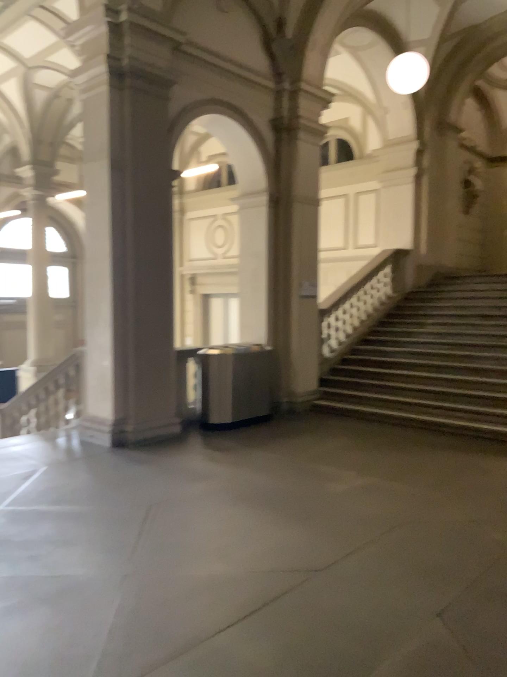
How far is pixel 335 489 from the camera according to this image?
15.5 ft

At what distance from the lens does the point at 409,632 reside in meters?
2.73

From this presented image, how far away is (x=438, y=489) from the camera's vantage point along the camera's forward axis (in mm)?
4723

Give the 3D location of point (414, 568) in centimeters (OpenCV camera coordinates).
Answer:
(96, 141, 336)

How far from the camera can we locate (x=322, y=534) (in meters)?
3.85

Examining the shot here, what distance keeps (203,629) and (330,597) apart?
28.3 inches

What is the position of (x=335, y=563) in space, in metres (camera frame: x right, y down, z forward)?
(0.50, 1.40, 3.43)

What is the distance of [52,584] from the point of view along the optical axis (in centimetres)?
316

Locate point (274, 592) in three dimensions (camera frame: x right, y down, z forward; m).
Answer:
(0.12, 1.42, 3.09)

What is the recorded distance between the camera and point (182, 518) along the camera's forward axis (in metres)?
4.11

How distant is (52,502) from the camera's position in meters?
4.41

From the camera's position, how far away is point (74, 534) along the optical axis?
3.83 m

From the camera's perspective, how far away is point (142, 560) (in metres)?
3.44

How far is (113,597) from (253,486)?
6.35 ft
